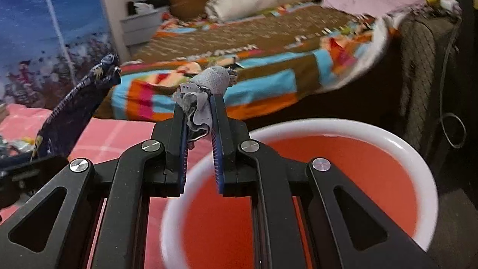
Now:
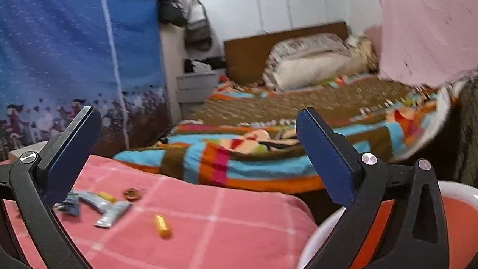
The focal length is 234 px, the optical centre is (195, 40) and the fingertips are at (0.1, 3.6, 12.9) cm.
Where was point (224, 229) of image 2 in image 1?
[110, 157]
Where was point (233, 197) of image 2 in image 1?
[131, 129]
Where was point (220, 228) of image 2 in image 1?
[107, 156]
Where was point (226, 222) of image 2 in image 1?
[113, 151]
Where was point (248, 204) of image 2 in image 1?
[142, 134]
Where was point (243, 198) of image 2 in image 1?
[141, 129]
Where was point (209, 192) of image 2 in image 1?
[110, 124]
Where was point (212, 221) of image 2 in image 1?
[103, 151]
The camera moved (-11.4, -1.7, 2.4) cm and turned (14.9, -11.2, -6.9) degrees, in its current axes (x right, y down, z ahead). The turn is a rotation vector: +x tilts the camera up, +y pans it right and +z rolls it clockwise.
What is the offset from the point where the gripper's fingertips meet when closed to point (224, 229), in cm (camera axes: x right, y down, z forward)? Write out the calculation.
Same point in image 1: (110, 157)
Lens distortion: too large to triangulate
Depth by eye ≈ 20.3 cm
Right of the camera ≈ 3.4 cm
Down from the camera ≈ 21.9 cm
Offset = (right, down, depth) - fingertips = (3.4, 21.9, 20.3) - (0.1, 3.6, 12.9) = (3.3, 18.3, 7.4) cm
Between the fingers? no
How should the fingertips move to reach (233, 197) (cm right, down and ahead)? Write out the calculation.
Same point in image 1: (131, 129)
Lens distortion: too large to triangulate
Depth by eye ≈ 27.8 cm
Right of the camera ≈ 5.6 cm
Down from the camera ≈ 22.7 cm
Offset = (right, down, depth) - fingertips = (5.6, 22.7, 27.8) - (0.1, 3.6, 12.9) = (5.5, 19.1, 14.9) cm
Between the fingers? no
